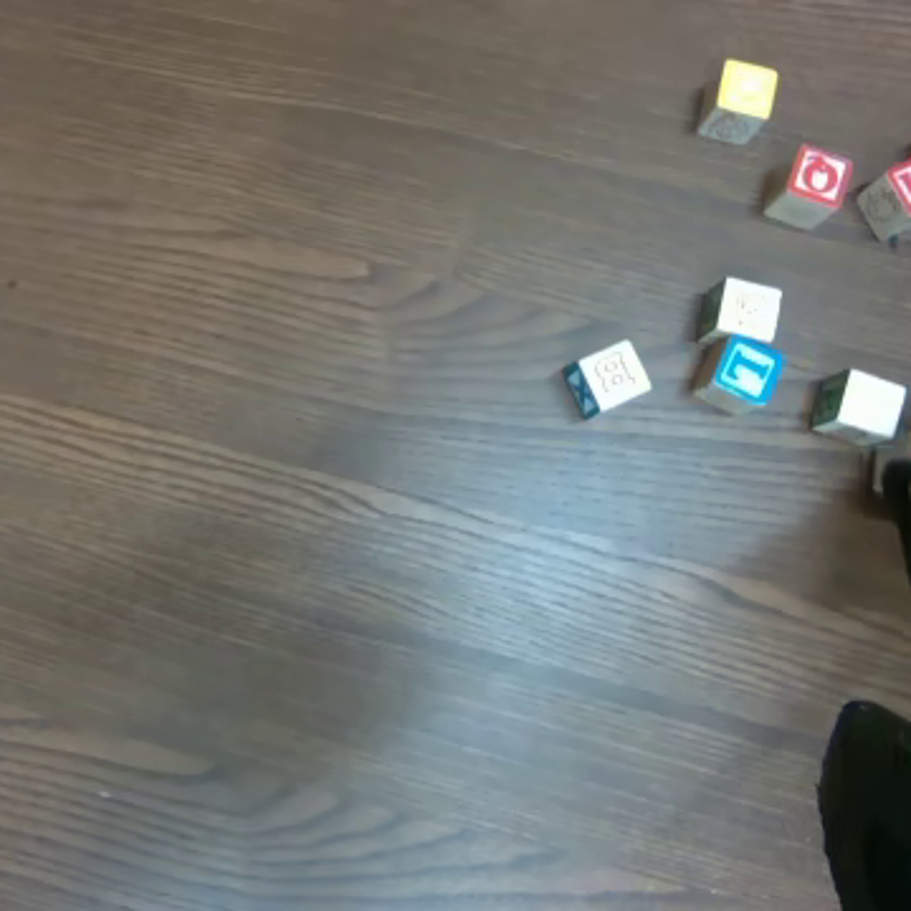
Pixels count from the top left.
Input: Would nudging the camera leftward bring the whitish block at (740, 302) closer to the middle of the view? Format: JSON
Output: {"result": "no"}
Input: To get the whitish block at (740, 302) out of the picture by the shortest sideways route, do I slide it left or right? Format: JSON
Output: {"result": "right"}
